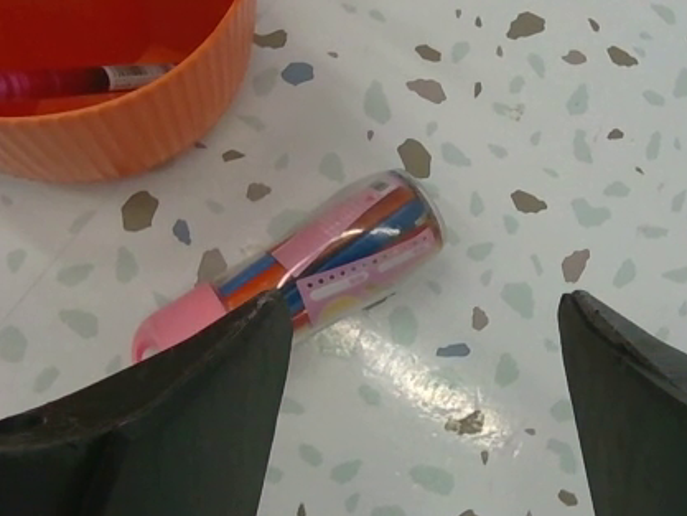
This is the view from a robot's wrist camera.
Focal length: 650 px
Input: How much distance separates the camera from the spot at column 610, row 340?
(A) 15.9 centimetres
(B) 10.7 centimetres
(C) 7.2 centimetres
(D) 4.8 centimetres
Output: B
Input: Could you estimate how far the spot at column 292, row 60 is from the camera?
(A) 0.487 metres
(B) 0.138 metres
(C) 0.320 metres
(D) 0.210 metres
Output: C
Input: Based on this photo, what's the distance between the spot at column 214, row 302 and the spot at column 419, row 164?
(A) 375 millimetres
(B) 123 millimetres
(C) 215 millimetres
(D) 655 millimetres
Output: B
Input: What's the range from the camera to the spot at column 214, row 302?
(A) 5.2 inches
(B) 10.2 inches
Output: B
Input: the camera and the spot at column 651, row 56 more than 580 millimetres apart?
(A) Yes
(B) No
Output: B
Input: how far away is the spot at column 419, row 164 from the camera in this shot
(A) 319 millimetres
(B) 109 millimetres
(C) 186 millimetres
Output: A
